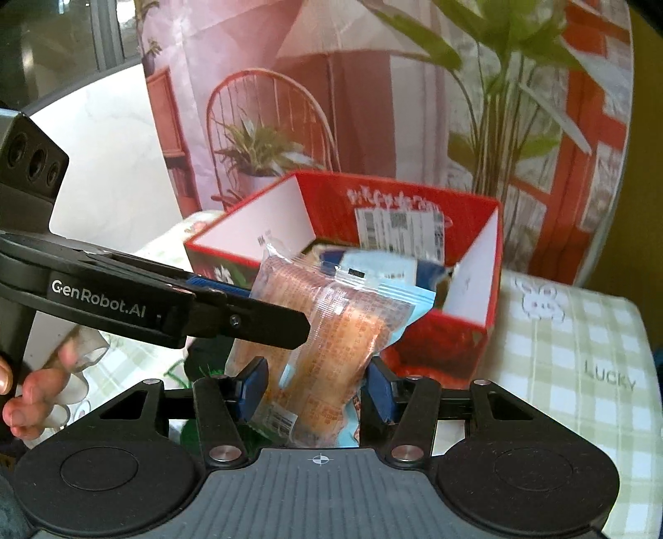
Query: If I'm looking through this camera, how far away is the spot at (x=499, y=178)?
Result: 423 mm
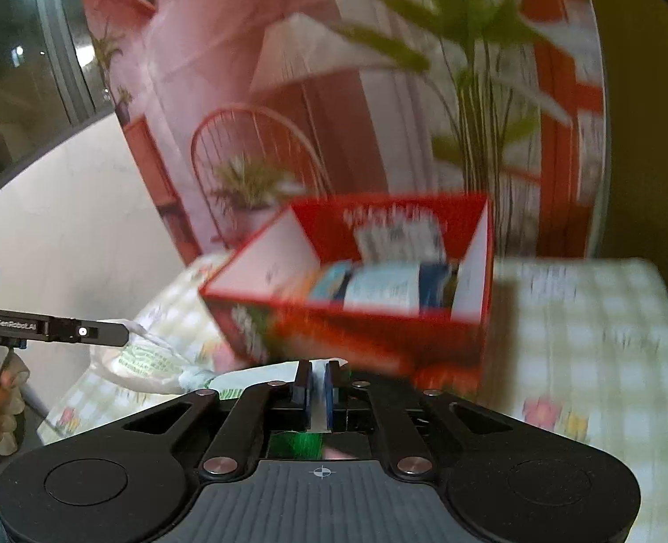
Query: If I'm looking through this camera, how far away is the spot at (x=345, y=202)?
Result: 467 mm
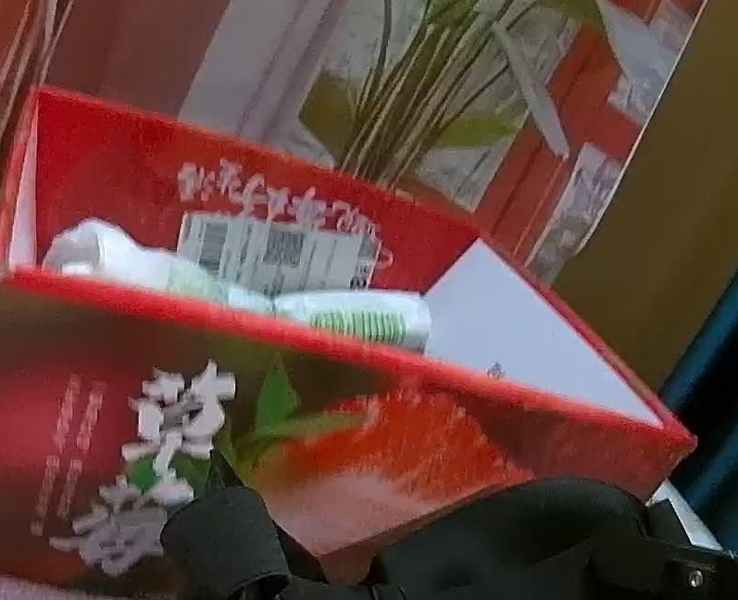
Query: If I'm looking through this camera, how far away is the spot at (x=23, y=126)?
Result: 263 mm
